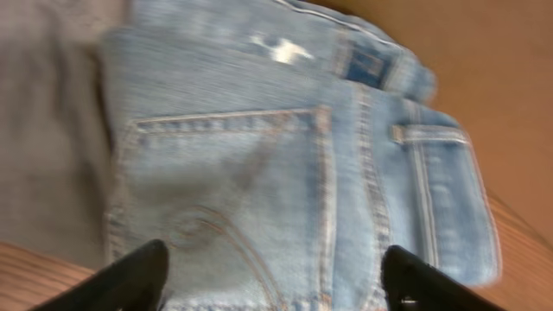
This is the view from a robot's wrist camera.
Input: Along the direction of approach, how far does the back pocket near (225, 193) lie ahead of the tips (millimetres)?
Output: The gripper's remaining advance to be level with the back pocket near (225, 193) is 68 millimetres.
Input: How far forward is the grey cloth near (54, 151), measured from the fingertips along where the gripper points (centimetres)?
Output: In the pointing direction, the distance still to close between the jaws and the grey cloth near (54, 151) is 8.7 centimetres.
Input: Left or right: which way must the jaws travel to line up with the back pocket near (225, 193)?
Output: For alignment with the back pocket near (225, 193), the direction of travel is left.
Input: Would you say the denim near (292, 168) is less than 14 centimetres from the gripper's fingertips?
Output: Yep
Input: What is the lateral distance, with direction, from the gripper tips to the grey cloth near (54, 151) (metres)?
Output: The left-right offset of the grey cloth near (54, 151) with respect to the end effector is 0.139 metres left.
